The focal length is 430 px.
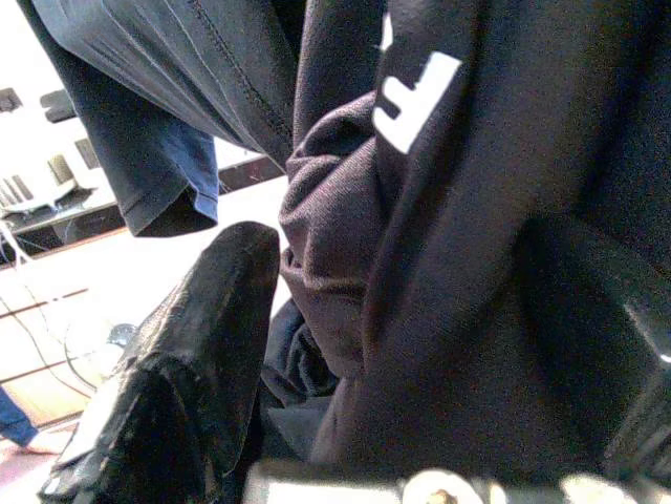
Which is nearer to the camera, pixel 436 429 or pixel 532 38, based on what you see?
pixel 532 38

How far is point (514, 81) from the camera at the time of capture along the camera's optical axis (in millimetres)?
75

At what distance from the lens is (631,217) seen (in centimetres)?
9.4

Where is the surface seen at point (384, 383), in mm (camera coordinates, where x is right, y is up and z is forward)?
(12, -33, 103)

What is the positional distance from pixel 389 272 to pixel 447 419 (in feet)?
0.131

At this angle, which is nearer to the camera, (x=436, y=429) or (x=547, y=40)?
(x=547, y=40)

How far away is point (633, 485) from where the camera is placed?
0.060 m

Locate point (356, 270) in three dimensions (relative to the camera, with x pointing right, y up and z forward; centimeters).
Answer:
(0.6, -0.6, 10.4)

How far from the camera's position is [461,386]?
0.320 ft

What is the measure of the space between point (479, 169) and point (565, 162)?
0.066ft

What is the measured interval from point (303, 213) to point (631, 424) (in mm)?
76

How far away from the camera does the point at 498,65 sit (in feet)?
0.244

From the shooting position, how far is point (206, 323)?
0.202 feet

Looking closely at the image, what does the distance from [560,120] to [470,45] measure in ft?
0.077

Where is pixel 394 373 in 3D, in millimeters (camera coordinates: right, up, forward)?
(14, -30, 100)

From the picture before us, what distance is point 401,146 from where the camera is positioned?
0.277 feet

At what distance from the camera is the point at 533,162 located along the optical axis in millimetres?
81

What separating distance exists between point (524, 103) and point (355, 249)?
4.7 centimetres

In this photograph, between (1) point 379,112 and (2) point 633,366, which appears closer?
(2) point 633,366

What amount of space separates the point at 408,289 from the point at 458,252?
14 millimetres

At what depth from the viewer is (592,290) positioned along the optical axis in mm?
70
